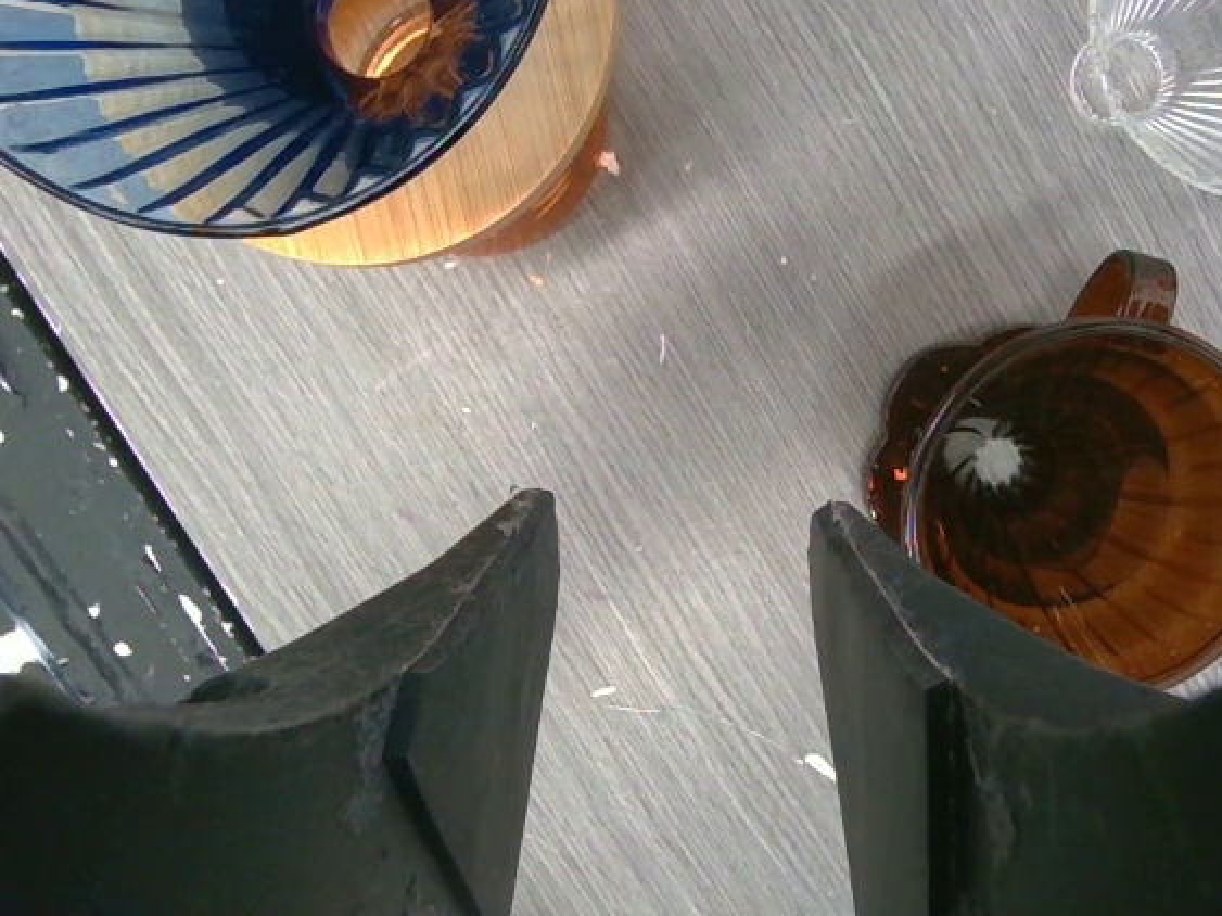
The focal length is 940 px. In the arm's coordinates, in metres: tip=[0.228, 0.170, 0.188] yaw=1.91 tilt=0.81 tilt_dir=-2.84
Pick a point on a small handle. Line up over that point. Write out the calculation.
Small handle: at (1129, 287)
Spot straight below the gripper: (668, 424)
Error right in the picture: about 0.125 m
Error up in the picture: about 0.044 m
Picture right, in the arm's axes = (cos(yaw), sin(yaw)) = (cos(1.91), sin(1.91)) = (-0.333, 0.943)
Picture up, in the arm's axes = (-sin(yaw), cos(yaw)) = (-0.943, -0.333)
Move = error right * picture right + error up * picture up = 0.125 * (-0.333, 0.943) + 0.044 * (-0.943, -0.333) = (-0.083, 0.103) m
New position = tip + move = (0.228, 0.170) + (-0.083, 0.103) = (0.145, 0.273) m
Length of the move = sqrt((-0.083)^2 + 0.103^2) = 0.132 m
Lined up already (within 0.02 m)? 0.132 >= 0.02, so no
